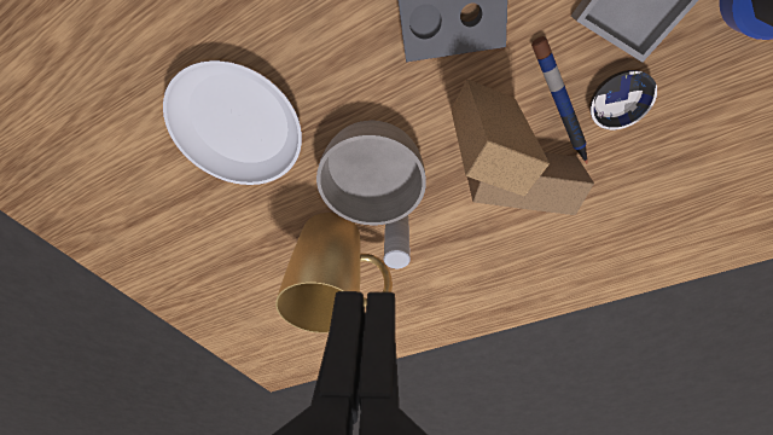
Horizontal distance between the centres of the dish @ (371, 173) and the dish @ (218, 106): 141 millimetres
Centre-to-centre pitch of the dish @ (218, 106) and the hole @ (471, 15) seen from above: 238 millimetres
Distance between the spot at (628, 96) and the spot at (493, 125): 165 millimetres
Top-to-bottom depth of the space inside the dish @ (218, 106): 17 millimetres
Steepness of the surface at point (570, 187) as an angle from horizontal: 1°
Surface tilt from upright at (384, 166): 90°
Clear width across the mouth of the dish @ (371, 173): 102 millimetres
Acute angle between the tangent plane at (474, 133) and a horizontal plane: 90°
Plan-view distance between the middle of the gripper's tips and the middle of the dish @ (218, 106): 176 millimetres
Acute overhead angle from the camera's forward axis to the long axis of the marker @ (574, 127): 35°
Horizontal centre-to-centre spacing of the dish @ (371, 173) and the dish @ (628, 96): 244 millimetres
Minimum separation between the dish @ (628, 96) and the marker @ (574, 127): 12 millimetres
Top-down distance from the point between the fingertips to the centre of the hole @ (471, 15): 66 millimetres
